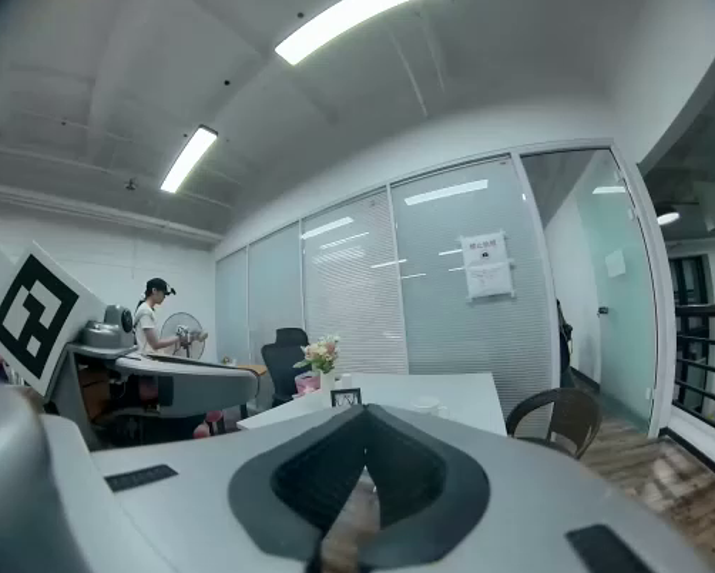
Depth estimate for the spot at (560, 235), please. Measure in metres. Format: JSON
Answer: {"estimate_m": 1.79}
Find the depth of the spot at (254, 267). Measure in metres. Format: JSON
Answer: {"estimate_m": 2.75}
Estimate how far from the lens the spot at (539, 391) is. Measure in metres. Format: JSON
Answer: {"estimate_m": 1.11}
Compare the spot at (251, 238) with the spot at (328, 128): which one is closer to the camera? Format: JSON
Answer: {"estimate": "spot at (328, 128)"}
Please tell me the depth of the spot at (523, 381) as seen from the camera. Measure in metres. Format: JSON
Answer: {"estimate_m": 1.18}
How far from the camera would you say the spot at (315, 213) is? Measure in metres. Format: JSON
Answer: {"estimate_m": 2.27}
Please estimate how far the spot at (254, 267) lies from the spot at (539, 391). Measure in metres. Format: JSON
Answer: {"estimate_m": 3.26}
